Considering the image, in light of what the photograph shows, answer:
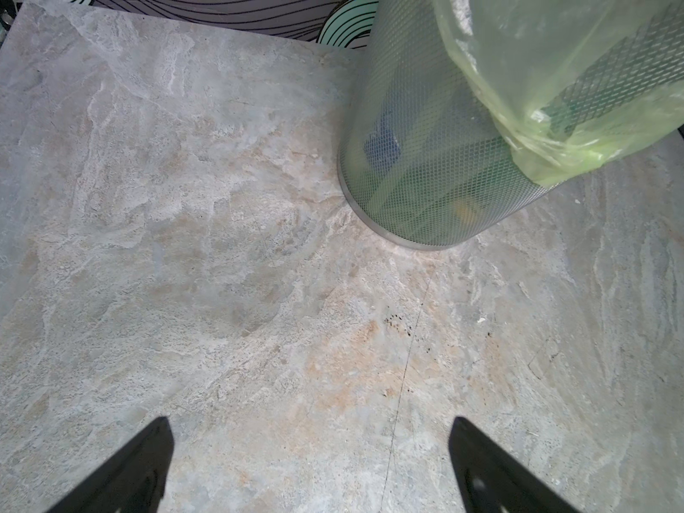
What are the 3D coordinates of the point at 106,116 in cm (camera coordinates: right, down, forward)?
(-28.4, -15.8, 32.0)

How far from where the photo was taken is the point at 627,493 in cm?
32.6

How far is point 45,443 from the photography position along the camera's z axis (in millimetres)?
201

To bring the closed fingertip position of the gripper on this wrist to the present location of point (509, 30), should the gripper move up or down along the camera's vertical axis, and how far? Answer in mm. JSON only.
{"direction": "up", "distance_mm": 156}

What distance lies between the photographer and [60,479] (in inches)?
7.73

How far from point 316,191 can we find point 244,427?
253 millimetres

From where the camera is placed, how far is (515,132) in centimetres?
19.0

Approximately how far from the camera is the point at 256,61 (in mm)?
417

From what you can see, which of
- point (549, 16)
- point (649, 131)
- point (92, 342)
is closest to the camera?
point (549, 16)

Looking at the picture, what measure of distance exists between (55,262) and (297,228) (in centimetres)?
24.2

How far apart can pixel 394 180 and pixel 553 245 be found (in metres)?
0.282

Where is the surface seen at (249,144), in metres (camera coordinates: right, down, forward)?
(-0.120, -0.133, 0.360)

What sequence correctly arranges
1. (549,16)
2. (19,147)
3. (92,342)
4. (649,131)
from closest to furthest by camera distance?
1. (549,16)
2. (649,131)
3. (92,342)
4. (19,147)

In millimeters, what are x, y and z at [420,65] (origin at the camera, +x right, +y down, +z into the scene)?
(53, -124, 212)

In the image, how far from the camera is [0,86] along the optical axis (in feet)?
0.975

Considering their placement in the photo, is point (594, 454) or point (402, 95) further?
point (594, 454)

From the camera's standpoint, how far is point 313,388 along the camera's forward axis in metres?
0.276

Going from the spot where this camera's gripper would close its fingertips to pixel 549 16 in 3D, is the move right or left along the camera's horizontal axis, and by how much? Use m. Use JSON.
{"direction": "right", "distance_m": 0.103}

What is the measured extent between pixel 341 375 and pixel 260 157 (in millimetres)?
260

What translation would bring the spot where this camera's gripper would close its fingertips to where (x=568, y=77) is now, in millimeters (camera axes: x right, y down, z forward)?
(123, -136, 68)

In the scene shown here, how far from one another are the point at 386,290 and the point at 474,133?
173mm

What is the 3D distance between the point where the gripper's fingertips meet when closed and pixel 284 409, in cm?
19.3

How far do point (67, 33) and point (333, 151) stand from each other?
1.242 feet

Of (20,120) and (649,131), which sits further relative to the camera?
(20,120)

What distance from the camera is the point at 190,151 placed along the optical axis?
1.096ft

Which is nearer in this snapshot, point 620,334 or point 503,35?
point 503,35

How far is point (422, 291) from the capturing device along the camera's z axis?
349mm
